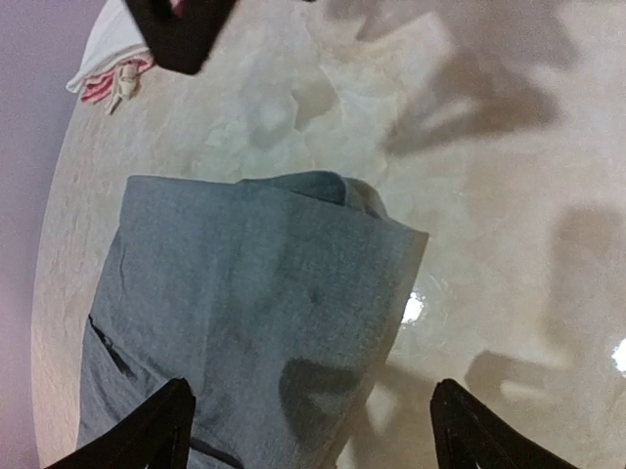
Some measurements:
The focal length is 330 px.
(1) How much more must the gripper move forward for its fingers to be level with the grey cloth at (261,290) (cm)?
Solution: 5.3
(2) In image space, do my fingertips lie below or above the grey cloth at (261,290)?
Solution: below
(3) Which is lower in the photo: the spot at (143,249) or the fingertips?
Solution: the fingertips
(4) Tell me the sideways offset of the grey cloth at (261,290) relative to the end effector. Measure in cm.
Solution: 2.1 to the left
